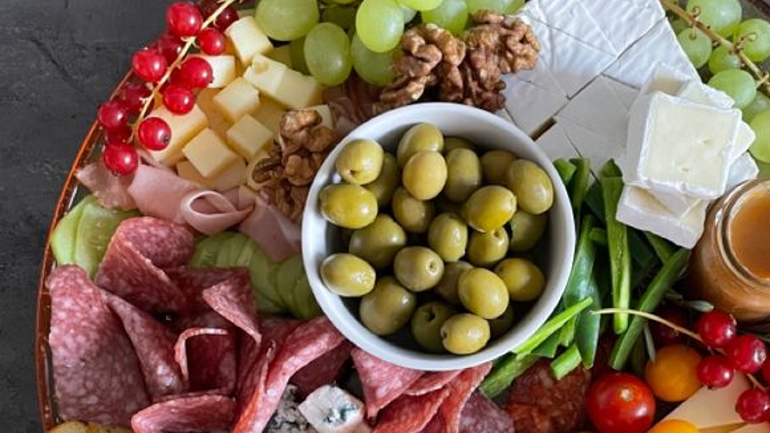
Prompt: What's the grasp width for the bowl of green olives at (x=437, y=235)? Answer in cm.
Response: 10.3 cm

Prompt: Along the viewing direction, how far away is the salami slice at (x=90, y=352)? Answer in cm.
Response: 62.9 cm

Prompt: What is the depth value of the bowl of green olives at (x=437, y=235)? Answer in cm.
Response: 58.8 cm

